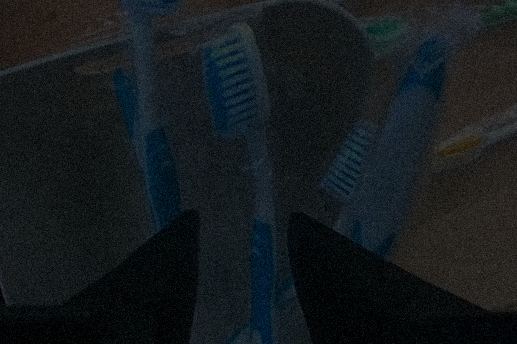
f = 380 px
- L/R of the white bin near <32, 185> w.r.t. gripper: left
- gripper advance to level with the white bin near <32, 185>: 2 inches
